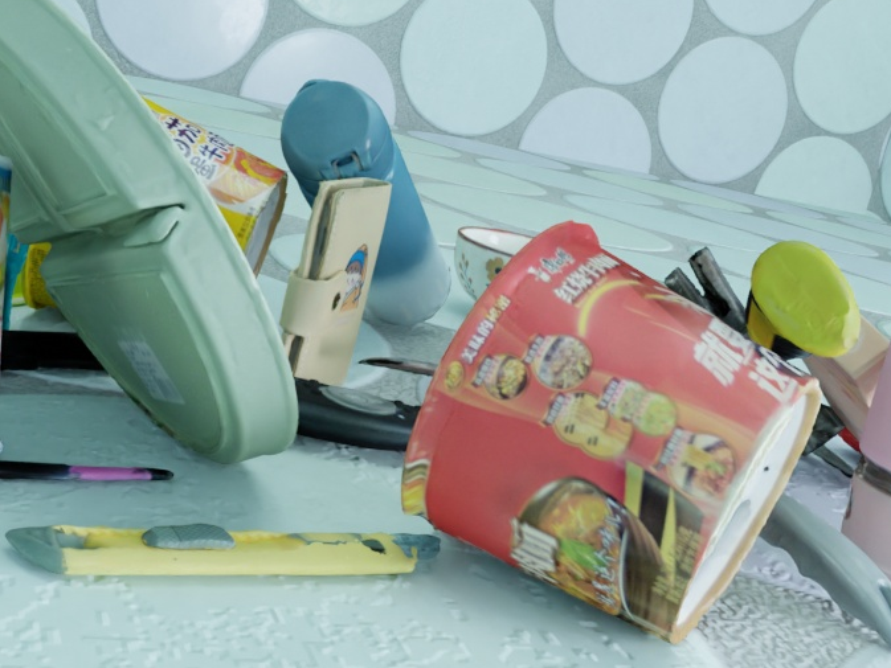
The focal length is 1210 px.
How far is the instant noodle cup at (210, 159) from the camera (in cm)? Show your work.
Opposite edges: (29, 246), (270, 244)
Physical size across the view ≈ 13.5 cm
Apparent size = √((270 − 29)² + (246 − 244)²) = 241 px
Distance from the camera = focal length × physical size ÷ apparent size = 1210 × 13.5 ÷ 241 = 67.8 cm
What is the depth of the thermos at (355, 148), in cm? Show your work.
Opposite edges: (307, 82), (425, 320)
Physical size across the view ≈ 16.4 cm
Apparent size = √((425 − 307)² + (320 − 82)²) = 266 px
Distance from the camera = focal length × physical size ÷ apparent size = 1210 × 16.4 ÷ 266 = 74.6 cm
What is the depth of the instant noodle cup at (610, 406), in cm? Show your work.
Opposite edges: (447, 347), (765, 523)
Physical size across the view ≈ 13.7 cm
Apparent size = √((765 − 447)² + (523 − 347)²) = 363 px
Distance from the camera = focal length × physical size ÷ apparent size = 1210 × 13.7 ÷ 363 = 45.7 cm
